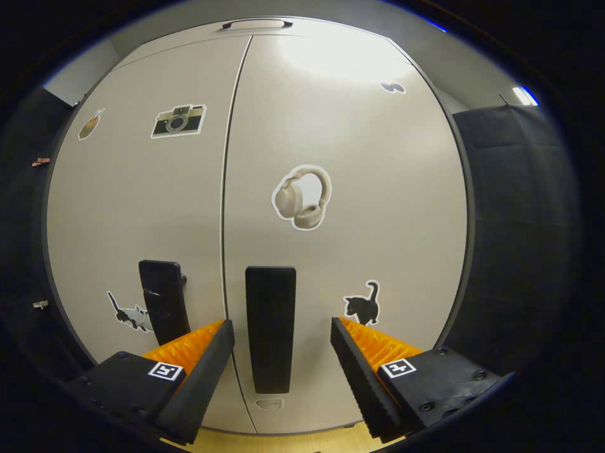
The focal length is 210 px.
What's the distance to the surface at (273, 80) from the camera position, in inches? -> around 5.6 in
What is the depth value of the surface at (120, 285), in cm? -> around 12.4 cm
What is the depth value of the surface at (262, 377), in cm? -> around 11.7 cm
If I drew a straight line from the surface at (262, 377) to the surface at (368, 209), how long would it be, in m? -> around 0.180 m
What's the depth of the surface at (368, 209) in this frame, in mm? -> around 159 mm
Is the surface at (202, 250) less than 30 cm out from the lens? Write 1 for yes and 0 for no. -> 1
